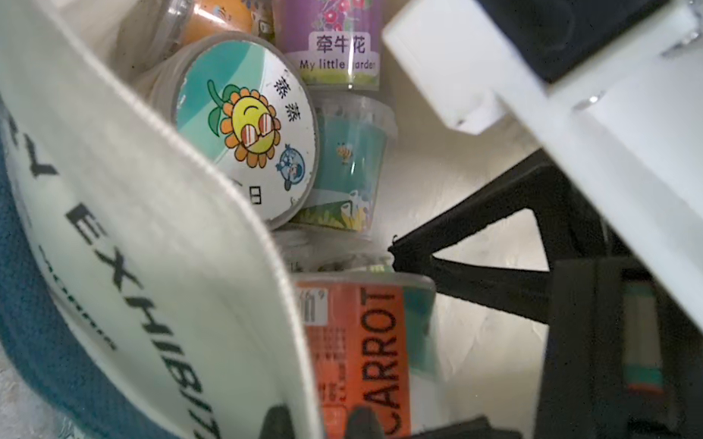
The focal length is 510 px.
Measured from the camera, the spot at pixel (309, 195) is 0.260 m away.
Judging by eye, the spot at pixel (309, 184) is 0.243 m from the camera.
The additional distance from the camera to the spot at pixel (352, 155), beyond the spot at pixel (240, 95), is 0.039 m.
Comparing how far the spot at pixel (680, 223) and the spot at pixel (458, 236) are from the camera, the nearer is the spot at pixel (680, 223).
The distance from the camera to the spot at pixel (447, 60) is 0.099 m.
The spot at pixel (309, 184) and the spot at pixel (458, 236) are 0.075 m apart.
The actual distance between the spot at pixel (240, 95) and the spot at pixel (447, 60) is close to 0.140 m.
